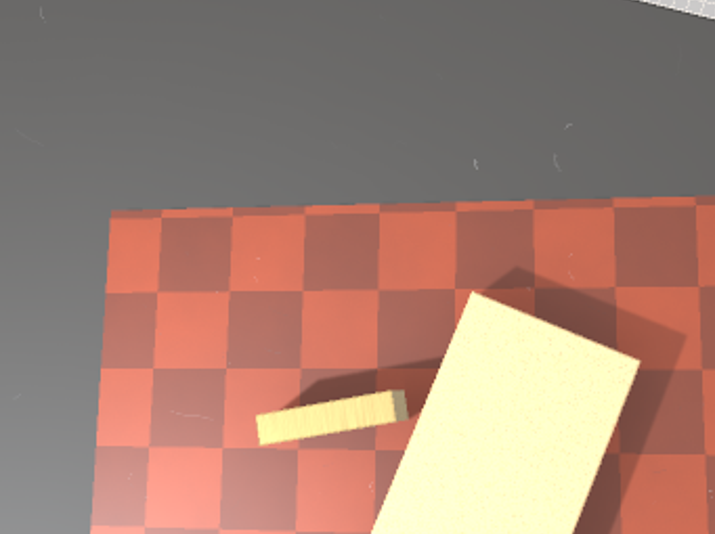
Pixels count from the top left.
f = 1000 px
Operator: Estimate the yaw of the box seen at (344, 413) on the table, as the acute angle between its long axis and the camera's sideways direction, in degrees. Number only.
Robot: 9
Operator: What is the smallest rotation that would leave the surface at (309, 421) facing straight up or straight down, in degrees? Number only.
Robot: 0
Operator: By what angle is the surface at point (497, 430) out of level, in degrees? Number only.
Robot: 0
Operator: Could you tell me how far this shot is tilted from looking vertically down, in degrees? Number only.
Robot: 16
